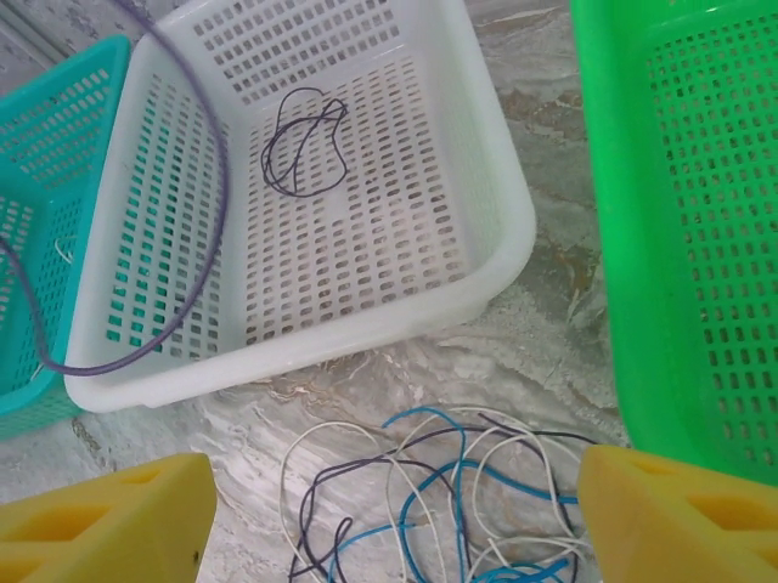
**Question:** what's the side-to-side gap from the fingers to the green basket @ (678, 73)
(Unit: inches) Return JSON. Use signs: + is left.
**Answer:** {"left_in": -7.5}

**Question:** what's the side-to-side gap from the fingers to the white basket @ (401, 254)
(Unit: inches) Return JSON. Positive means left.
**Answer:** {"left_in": -0.3}

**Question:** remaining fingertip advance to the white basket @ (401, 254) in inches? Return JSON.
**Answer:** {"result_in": 9.6}

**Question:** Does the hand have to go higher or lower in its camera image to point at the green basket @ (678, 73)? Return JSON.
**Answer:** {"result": "up"}

